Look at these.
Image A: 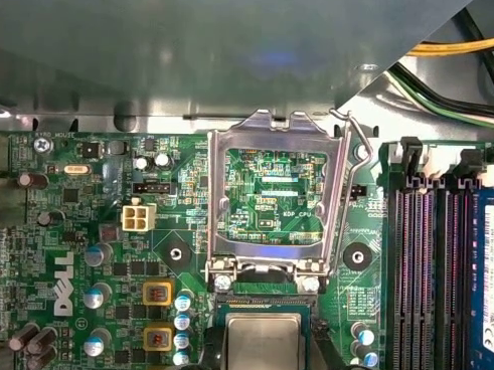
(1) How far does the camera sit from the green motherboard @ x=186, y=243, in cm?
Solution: 16.5 centimeters.
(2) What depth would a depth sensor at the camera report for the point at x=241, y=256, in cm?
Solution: 16.1 centimeters.
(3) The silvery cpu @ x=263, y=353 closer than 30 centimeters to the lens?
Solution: Yes.
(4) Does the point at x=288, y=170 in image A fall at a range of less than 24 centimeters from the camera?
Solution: Yes.
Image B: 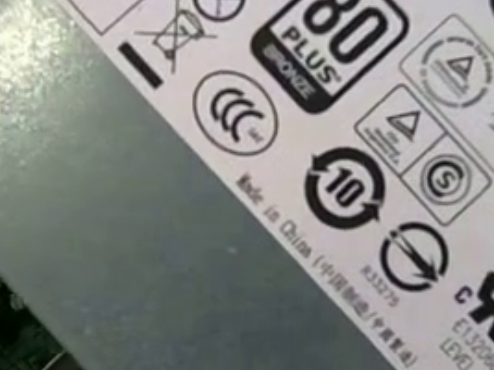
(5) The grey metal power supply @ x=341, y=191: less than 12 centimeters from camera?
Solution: Yes.
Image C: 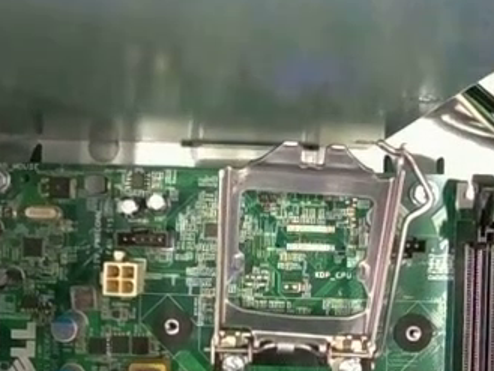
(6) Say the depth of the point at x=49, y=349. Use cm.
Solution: 18.2 centimeters.
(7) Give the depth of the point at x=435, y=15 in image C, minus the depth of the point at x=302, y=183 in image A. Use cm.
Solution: -9.1 centimeters.
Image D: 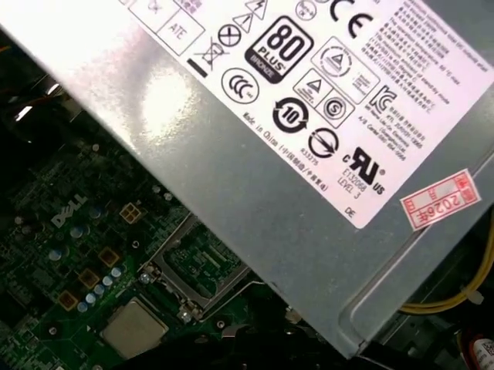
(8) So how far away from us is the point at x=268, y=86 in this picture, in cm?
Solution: 5.9 centimeters.
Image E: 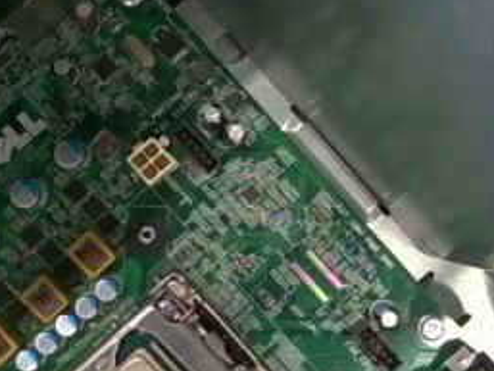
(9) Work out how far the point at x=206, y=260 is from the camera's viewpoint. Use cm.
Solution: 22.3 centimeters.
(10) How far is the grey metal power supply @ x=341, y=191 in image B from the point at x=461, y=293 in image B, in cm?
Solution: 1.3 centimeters.
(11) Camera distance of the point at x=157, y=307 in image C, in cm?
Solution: 18.3 centimeters.
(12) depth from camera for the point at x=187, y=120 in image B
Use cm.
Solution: 6.2 centimeters.
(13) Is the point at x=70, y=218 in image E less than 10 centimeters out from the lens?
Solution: No.
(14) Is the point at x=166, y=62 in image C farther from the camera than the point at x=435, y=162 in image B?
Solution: Yes.
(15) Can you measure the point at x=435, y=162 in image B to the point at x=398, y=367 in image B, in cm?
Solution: 1.8 centimeters.
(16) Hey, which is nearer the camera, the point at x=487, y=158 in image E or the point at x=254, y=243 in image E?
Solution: The point at x=487, y=158 in image E.
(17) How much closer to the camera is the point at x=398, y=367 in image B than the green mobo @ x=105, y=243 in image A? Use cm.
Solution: 10.2 centimeters.
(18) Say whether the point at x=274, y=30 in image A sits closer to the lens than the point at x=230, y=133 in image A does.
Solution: Yes.
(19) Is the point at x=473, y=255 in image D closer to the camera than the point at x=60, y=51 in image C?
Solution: No.
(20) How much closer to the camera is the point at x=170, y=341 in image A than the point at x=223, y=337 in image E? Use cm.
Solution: 6.3 centimeters.
